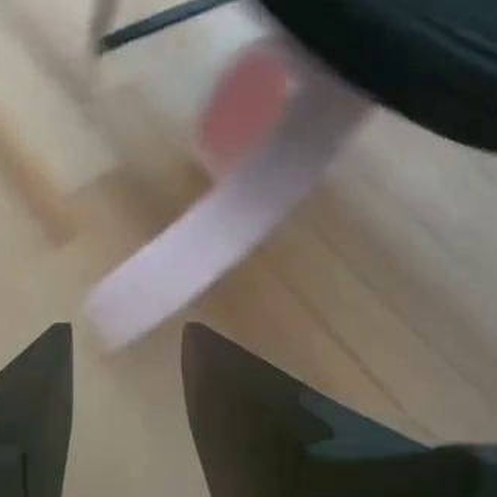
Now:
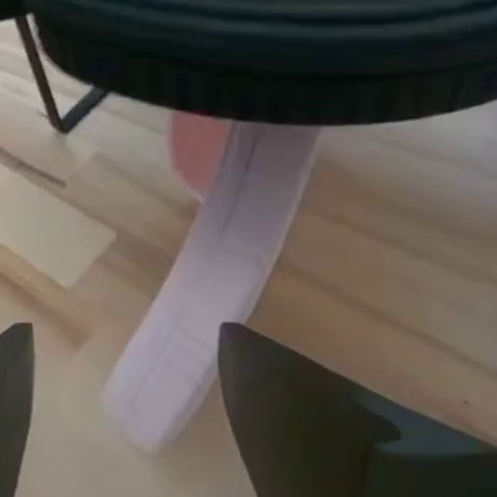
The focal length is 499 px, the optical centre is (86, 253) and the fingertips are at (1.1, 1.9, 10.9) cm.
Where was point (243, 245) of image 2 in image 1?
[237, 221]
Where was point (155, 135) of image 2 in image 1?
[187, 86]
